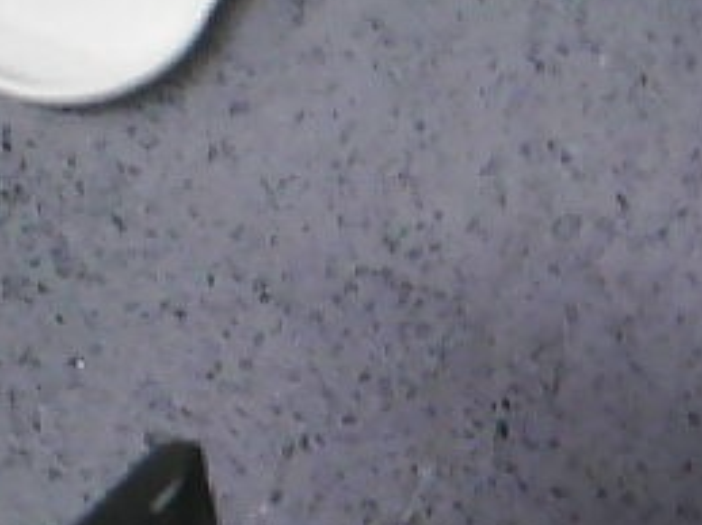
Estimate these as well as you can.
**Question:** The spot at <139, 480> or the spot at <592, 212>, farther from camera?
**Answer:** The spot at <592, 212>

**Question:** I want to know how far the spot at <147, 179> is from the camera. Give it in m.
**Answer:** About 0.316m

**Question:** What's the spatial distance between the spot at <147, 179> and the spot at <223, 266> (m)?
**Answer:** About 0.028m

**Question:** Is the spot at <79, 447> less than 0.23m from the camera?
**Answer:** No

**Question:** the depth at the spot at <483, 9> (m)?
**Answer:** About 0.328m

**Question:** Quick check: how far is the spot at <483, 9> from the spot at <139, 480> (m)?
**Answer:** About 0.241m

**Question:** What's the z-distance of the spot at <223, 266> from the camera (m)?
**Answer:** About 0.309m

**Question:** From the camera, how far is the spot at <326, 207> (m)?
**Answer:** About 0.313m

